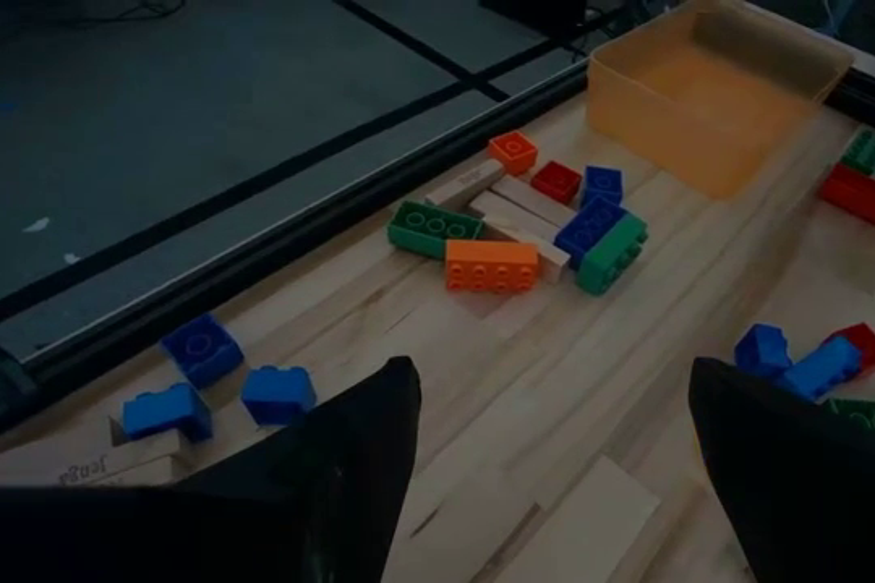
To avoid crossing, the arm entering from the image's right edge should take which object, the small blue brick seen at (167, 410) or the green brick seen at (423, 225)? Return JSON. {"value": "the green brick"}
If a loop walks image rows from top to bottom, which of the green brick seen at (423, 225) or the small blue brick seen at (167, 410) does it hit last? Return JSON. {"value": "the small blue brick"}
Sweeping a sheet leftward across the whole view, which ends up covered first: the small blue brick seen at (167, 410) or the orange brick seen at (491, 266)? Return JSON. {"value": "the orange brick"}
